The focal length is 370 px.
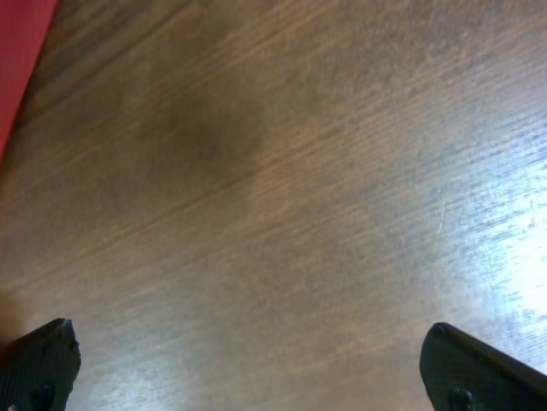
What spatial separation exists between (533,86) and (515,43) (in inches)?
0.72

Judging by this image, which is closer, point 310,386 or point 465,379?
point 465,379

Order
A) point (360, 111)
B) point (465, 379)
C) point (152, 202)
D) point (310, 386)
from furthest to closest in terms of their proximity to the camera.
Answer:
point (310, 386), point (152, 202), point (360, 111), point (465, 379)

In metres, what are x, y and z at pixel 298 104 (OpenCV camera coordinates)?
(0.010, -0.044, 0.162)

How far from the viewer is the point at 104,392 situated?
0.222m

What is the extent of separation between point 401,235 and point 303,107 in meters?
0.074

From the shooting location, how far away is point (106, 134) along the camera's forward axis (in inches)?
6.82

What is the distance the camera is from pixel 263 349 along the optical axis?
0.201 m

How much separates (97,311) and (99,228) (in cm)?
5.1

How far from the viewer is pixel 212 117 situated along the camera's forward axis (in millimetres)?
167

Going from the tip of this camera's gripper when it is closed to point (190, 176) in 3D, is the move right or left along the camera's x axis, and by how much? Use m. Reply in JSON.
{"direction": "left", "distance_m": 0.033}

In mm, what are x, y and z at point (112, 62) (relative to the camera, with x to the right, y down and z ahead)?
(-73, -65, 163)

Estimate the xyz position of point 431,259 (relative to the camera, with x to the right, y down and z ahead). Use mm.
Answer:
(73, 25, 177)

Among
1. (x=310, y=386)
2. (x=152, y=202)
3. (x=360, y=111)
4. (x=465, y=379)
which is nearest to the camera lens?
(x=465, y=379)

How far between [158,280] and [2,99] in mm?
118

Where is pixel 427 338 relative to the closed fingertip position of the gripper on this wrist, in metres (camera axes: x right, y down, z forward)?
(0.046, -0.001, 0.002)

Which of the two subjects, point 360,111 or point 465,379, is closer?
point 465,379

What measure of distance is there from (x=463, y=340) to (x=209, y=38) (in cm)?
14.3

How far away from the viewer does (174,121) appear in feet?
0.553

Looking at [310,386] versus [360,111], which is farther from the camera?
[310,386]

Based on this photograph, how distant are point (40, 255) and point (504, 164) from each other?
234 mm

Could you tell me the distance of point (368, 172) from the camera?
16.8cm

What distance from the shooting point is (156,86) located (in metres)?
0.164

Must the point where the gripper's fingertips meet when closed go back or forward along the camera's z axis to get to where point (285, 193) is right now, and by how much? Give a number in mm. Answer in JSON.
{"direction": "forward", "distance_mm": 80}

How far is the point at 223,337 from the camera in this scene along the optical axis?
0.201 metres

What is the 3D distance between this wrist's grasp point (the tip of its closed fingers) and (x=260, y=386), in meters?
0.132

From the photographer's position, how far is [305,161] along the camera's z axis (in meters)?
0.169
